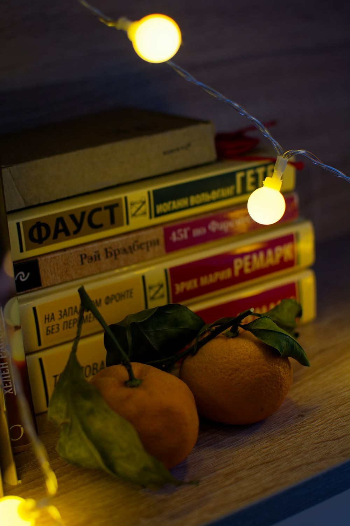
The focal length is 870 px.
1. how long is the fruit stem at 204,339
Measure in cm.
6.3 cm end to end.
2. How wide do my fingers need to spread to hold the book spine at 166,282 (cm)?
Something like 2.5 cm.
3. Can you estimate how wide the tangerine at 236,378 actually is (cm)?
I'd put it at 5.8 cm.
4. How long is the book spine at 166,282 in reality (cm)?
About 18.0 cm.
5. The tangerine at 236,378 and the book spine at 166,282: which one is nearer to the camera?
The closer one is the tangerine.
